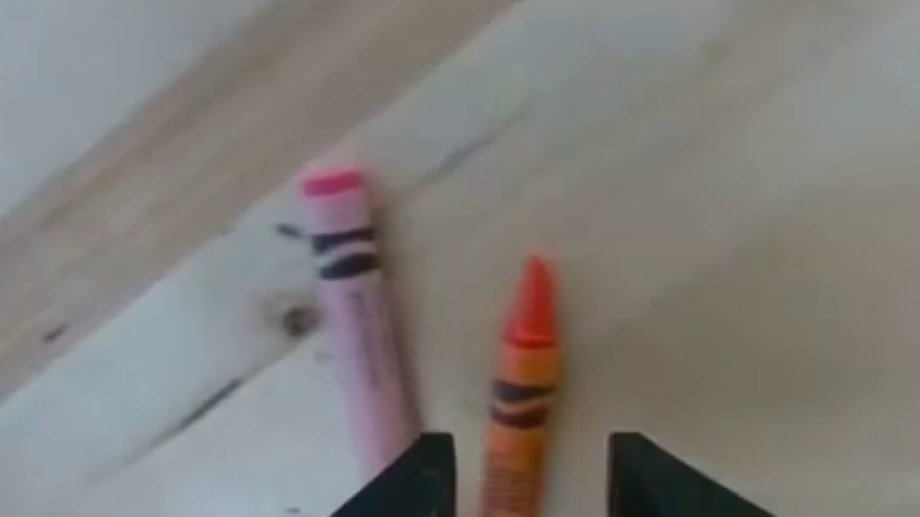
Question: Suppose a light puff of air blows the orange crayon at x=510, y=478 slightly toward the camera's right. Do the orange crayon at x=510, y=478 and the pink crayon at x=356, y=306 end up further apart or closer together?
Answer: further apart

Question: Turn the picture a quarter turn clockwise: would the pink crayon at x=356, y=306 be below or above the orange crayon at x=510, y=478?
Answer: above

